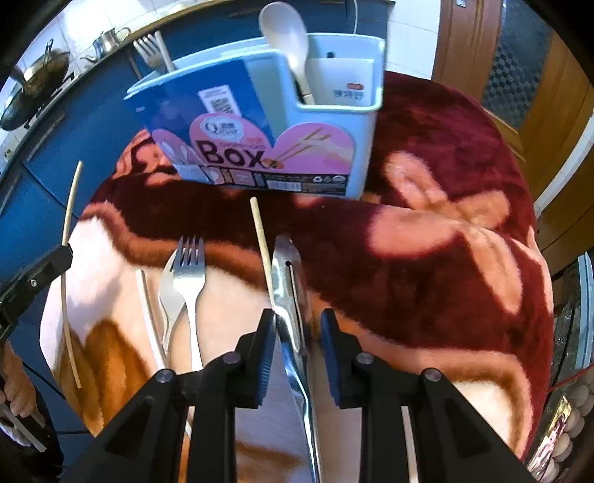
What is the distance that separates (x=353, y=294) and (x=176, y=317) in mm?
120

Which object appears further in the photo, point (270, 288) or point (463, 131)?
point (463, 131)

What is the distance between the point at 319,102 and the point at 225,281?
0.15 meters

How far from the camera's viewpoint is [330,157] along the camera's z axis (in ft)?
0.44

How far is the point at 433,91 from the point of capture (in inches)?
9.45

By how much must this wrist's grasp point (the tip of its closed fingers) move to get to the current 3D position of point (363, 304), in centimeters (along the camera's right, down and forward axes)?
(3.8, -0.9, 0.1)

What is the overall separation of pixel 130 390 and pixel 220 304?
11.2 centimetres

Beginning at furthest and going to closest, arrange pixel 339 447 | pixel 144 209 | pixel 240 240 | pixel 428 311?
pixel 144 209 > pixel 240 240 > pixel 428 311 > pixel 339 447

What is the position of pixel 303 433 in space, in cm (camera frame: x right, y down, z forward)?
(0.3, 10.1, 10.2)

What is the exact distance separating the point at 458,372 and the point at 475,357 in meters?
0.02

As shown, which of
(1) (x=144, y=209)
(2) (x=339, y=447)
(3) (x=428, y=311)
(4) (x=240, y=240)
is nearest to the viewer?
(2) (x=339, y=447)

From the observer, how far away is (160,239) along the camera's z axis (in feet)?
0.56

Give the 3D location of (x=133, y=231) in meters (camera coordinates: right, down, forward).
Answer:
(-0.160, -0.026, 0.180)

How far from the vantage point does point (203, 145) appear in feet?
0.45

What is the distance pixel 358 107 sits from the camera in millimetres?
102

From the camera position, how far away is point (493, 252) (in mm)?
127

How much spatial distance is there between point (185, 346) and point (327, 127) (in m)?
0.16

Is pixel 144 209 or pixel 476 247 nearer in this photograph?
pixel 476 247

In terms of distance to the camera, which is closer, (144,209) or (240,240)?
(240,240)

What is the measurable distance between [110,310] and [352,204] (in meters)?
0.23

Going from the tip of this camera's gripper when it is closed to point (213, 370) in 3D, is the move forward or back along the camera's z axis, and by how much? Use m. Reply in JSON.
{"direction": "back", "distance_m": 0.059}

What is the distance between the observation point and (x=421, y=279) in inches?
5.16

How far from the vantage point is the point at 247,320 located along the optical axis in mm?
134

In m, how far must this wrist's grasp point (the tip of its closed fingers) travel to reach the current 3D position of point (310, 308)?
0.01

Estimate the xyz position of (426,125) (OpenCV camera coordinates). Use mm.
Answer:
(149, -153, 198)

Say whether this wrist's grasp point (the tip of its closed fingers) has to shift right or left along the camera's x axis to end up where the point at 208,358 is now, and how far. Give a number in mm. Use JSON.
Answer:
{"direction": "left", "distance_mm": 58}

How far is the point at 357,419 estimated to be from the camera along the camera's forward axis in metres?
0.10
